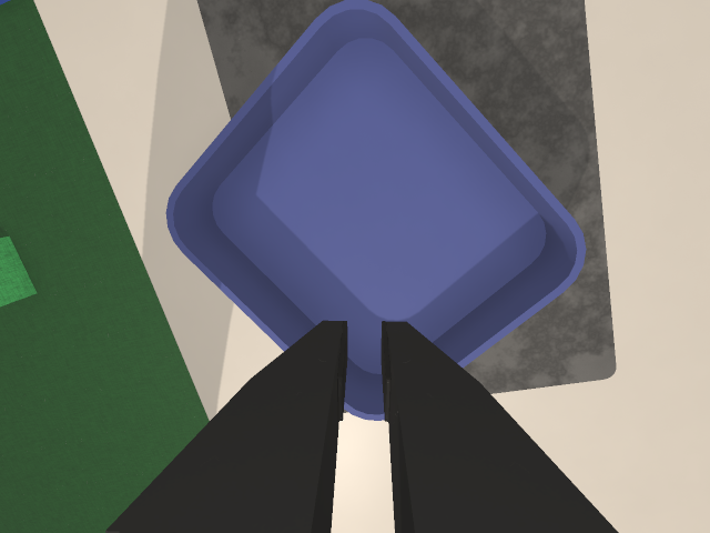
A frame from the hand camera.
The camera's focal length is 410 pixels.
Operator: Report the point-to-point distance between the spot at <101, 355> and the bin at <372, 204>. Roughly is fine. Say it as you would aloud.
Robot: One thousand five hundred twelve millimetres.
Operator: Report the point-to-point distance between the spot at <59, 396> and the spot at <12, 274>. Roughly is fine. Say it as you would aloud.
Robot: Five hundred one millimetres.
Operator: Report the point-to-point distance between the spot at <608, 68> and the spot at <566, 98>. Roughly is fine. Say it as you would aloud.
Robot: Thirty-three millimetres.
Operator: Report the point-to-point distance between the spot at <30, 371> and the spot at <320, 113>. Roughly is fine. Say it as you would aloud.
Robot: One thousand seven hundred seventy millimetres.
